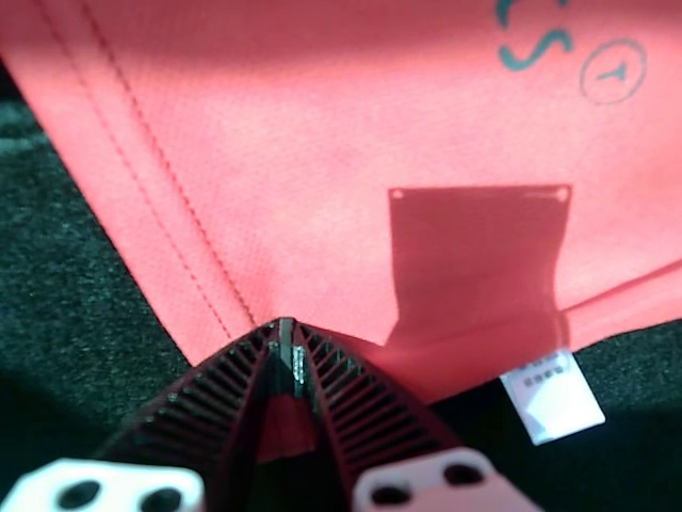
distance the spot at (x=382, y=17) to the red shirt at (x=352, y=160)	0.029 m
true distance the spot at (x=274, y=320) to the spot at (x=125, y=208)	0.043 m
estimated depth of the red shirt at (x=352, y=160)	0.109 m
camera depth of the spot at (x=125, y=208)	0.103 m
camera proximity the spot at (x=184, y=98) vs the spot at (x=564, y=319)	The spot at (x=184, y=98)
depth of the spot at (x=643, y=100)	0.110 m
